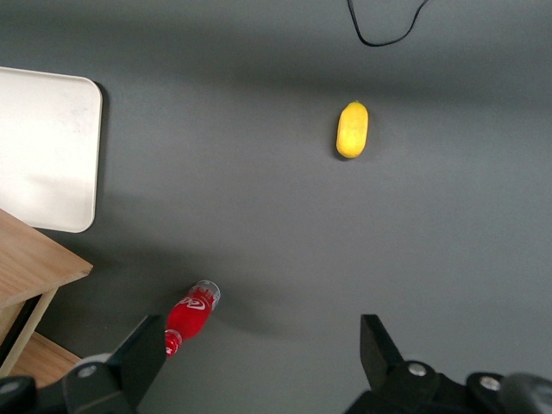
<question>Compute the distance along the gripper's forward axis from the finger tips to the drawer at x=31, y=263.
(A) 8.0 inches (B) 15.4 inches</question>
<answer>(A)</answer>
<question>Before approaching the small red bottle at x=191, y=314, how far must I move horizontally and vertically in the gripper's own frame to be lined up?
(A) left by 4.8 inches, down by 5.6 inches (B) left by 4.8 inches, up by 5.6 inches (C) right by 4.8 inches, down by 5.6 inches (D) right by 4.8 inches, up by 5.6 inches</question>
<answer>(A)</answer>
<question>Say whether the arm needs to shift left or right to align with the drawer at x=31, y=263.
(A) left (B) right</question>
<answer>(A)</answer>
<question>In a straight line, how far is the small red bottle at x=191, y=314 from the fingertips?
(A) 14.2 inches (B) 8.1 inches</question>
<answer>(A)</answer>
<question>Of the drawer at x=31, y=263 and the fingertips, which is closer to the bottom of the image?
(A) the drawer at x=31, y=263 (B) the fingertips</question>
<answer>(B)</answer>
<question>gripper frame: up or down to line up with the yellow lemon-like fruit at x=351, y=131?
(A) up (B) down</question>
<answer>(A)</answer>
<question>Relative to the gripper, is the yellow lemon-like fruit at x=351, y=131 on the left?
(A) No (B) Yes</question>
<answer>(A)</answer>
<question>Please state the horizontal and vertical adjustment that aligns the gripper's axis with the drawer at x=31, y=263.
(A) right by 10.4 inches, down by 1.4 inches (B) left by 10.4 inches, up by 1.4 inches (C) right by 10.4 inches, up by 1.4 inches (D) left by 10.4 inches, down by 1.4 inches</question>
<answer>(D)</answer>
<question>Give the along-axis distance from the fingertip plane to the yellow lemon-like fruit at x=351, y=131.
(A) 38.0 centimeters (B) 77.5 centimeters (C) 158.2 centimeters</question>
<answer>(A)</answer>
